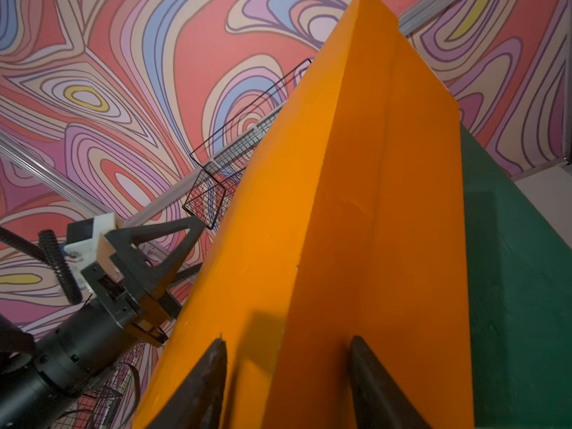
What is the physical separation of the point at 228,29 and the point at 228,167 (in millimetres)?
290

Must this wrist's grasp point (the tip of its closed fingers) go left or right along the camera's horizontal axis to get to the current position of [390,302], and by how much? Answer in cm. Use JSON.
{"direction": "right", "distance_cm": 4.4}

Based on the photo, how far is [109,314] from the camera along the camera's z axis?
196 millimetres

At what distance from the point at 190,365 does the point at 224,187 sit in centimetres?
58.3

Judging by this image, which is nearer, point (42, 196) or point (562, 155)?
point (562, 155)

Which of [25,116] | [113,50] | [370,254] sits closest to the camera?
[370,254]

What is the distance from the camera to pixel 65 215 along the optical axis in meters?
0.74

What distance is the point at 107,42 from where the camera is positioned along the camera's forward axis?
53.1 centimetres

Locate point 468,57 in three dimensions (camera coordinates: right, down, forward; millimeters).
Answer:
(364, -293, 470)

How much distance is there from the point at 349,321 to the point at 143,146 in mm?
754

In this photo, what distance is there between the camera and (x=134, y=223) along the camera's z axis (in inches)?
33.02

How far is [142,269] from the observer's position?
0.20 m

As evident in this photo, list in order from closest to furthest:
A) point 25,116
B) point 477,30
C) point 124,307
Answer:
1. point 124,307
2. point 477,30
3. point 25,116

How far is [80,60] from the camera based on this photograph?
55.4 cm

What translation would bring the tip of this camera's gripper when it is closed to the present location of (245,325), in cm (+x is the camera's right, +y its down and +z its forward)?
(-2.0, -0.7, 0.7)

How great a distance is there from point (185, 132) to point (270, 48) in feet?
0.97

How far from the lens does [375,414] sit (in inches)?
2.68

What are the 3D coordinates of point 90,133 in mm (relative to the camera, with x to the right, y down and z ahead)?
(-536, -206, 671)

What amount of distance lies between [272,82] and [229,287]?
0.51 metres

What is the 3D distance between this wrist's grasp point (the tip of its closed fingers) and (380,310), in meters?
0.04

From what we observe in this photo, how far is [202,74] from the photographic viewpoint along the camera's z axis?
55.1 cm

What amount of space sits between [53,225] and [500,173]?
1018mm

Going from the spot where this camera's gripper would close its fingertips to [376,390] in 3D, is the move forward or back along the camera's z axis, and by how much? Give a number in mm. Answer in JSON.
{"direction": "back", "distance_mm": 28}

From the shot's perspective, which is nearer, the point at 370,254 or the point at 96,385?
the point at 370,254

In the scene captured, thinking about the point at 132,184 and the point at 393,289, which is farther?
the point at 132,184

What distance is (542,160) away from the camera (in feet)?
1.87

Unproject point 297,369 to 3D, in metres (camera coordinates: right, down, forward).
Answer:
(0.004, 0.047, 0.077)
